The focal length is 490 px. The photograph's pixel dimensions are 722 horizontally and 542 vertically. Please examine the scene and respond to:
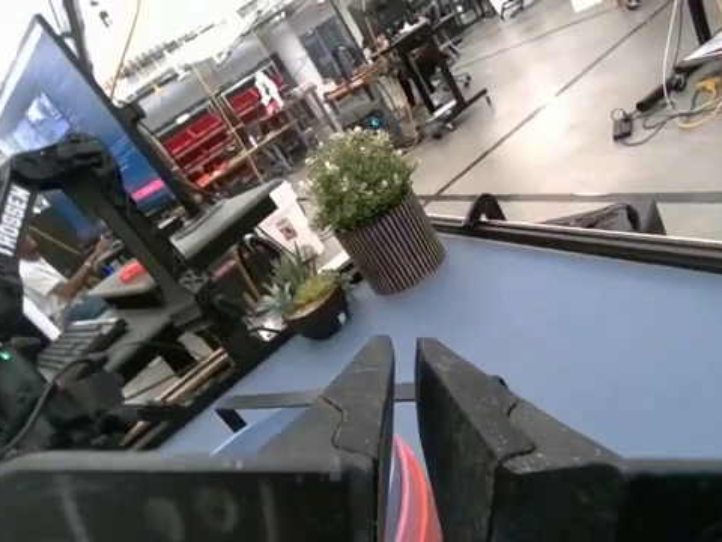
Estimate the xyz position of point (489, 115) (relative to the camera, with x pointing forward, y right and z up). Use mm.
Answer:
(4452, 1175, 1419)

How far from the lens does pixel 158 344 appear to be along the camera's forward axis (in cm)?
106.3

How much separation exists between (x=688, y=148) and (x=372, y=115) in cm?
333.0

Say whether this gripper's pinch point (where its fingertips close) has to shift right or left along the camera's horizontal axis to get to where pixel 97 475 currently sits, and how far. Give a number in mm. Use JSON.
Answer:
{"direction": "left", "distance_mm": 29}

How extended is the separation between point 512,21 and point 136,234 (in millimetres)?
6746

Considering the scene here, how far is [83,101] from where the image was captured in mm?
1024

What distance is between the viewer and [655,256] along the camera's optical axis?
0.471 metres

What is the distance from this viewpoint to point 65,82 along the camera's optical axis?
3.311ft

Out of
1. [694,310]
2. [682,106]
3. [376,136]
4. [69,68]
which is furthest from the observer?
[682,106]

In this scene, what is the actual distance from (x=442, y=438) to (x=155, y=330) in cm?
108.5

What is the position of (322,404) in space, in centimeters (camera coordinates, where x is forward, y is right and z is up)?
(7.3, -0.6, -2.0)

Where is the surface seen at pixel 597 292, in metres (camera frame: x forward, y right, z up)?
(0.487, 0.237, -0.022)

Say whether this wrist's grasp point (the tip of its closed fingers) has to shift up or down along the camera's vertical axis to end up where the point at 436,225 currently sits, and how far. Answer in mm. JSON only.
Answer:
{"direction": "up", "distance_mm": 96}

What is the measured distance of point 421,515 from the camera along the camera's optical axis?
0.676 feet

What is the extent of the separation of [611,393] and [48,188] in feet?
2.107

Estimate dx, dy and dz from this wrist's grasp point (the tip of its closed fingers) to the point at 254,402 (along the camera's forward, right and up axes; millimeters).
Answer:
(193, -76, -63)

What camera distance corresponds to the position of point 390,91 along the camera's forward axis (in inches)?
200.14

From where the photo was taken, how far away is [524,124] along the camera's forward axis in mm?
3865

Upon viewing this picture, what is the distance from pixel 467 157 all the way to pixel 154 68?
126.08 inches

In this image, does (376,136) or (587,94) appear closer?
(376,136)

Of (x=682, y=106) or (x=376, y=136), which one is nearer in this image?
(x=376, y=136)

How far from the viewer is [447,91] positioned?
5016 mm

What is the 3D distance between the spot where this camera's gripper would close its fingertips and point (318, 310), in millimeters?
591

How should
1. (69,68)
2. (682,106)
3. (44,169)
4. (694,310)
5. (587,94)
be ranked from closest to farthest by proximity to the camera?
(694,310) → (44,169) → (69,68) → (682,106) → (587,94)

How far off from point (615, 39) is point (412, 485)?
198.39 inches

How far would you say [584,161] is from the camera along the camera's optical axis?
9.117 ft

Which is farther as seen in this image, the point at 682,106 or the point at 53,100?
the point at 682,106
